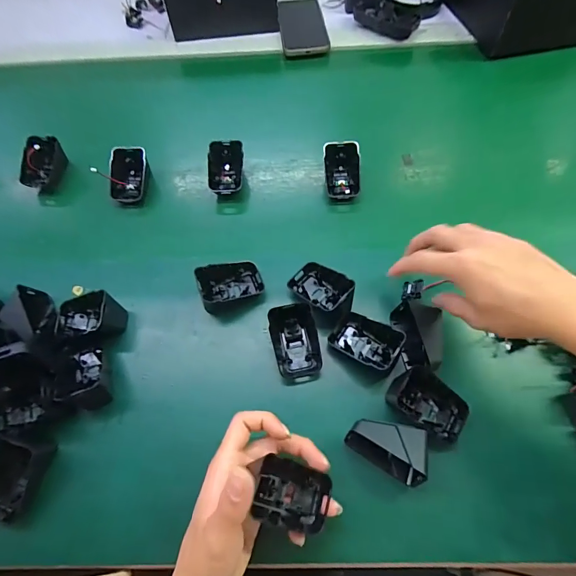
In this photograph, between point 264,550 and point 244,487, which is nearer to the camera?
point 244,487

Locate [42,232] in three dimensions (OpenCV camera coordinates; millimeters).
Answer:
(-291, -65, 452)

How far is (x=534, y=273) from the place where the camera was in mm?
279

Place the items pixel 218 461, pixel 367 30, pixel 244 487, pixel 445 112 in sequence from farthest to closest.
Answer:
pixel 445 112 → pixel 367 30 → pixel 218 461 → pixel 244 487

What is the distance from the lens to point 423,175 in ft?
3.162

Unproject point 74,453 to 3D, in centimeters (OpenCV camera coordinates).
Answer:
(-20.7, 16.1, 37.1)

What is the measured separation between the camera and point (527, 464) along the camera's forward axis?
0.388 metres

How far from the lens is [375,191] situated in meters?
1.012

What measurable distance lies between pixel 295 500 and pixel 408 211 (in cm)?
86.9

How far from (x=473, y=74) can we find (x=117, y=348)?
863 mm

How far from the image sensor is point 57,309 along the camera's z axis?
417mm

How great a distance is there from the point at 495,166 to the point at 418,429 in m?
0.786

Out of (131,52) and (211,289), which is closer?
(211,289)

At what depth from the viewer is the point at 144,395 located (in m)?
0.404

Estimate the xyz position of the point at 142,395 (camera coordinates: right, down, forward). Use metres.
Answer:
(-0.154, 0.114, 0.404)

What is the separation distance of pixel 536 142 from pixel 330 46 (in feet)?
1.688

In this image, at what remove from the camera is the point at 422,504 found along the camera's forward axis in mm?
389

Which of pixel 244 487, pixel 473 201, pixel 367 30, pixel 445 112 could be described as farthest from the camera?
pixel 473 201

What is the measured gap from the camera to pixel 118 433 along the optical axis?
0.396 m

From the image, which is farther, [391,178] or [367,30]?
[391,178]

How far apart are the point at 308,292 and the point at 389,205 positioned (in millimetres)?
689

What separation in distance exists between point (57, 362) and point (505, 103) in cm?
93.4

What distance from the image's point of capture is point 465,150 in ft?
2.934
